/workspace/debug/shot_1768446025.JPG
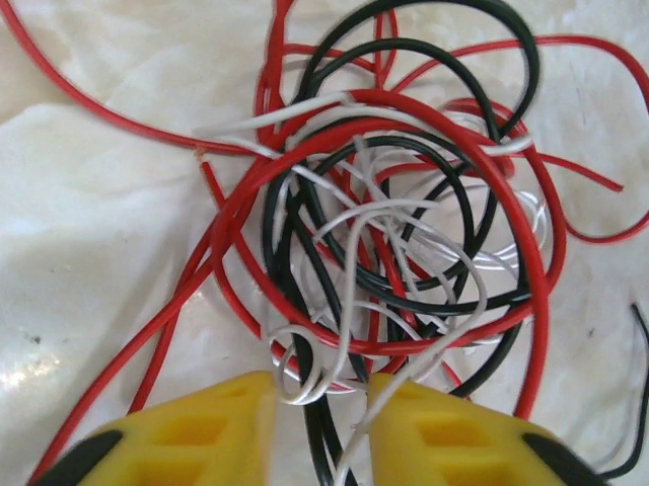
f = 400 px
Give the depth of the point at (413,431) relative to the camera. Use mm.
Around 65 mm.
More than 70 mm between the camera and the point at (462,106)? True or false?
True.
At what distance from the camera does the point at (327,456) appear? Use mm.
Around 112 mm.
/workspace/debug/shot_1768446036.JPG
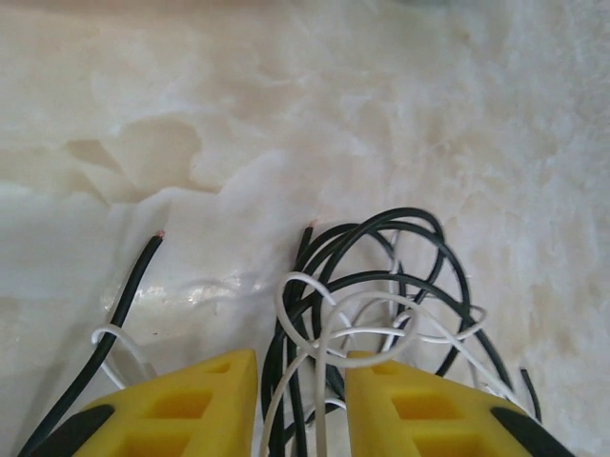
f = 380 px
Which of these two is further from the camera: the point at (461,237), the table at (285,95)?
The point at (461,237).
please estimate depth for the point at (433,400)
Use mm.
Around 71 mm.
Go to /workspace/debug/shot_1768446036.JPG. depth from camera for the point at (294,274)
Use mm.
Around 128 mm.
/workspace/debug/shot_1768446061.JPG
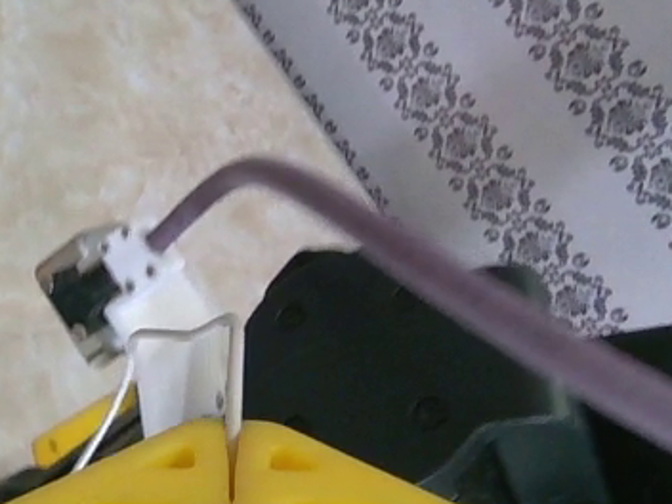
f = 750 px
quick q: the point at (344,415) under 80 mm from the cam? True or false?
False.
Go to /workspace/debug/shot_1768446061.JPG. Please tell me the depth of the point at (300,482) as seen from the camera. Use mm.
Around 77 mm.
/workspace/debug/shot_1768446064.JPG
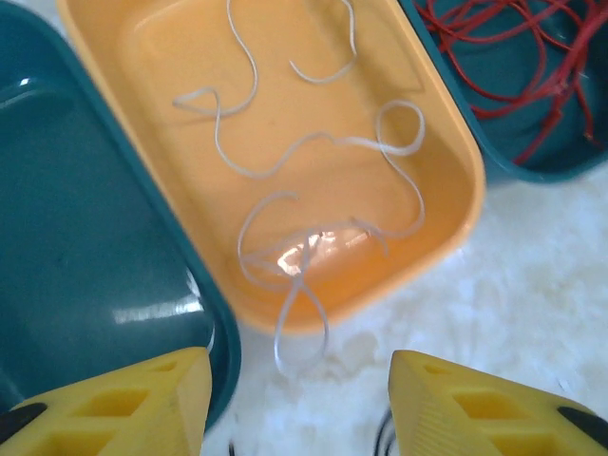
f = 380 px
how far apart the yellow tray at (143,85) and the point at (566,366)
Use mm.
Around 358 mm.
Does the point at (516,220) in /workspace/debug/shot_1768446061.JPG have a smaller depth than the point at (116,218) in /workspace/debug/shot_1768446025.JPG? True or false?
False.
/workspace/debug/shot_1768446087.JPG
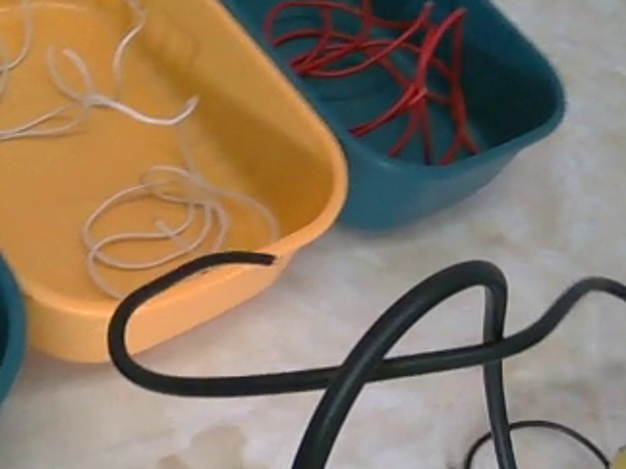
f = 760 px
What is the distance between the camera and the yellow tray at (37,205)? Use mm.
Around 351 mm.
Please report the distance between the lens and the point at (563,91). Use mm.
Around 431 mm.
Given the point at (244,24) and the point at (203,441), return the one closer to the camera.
The point at (203,441).
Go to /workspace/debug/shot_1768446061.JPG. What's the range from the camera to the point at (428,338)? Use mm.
Around 159 mm.
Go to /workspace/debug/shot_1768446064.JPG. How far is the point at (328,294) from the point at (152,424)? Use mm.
Around 169 mm.
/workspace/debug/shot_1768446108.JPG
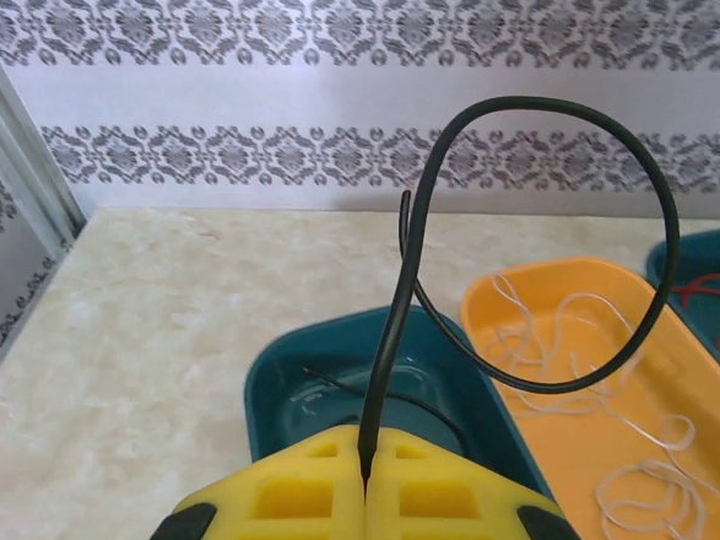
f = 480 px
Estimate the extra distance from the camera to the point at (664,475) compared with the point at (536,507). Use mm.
Around 282 mm.
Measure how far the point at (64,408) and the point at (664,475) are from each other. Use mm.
Around 468 mm.
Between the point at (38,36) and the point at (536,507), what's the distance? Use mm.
Around 531 mm.
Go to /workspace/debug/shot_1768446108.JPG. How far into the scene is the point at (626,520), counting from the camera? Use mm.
Around 325 mm.
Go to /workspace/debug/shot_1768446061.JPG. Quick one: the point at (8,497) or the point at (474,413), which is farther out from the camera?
The point at (8,497).
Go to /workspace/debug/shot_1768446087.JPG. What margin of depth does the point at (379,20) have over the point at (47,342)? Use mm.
Around 206 mm.
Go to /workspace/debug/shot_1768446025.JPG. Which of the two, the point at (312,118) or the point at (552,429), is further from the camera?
The point at (552,429).
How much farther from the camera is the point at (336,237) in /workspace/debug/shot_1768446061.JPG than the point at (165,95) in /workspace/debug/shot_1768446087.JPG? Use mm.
220 mm.
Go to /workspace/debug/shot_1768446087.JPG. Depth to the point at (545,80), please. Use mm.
Around 440 mm.
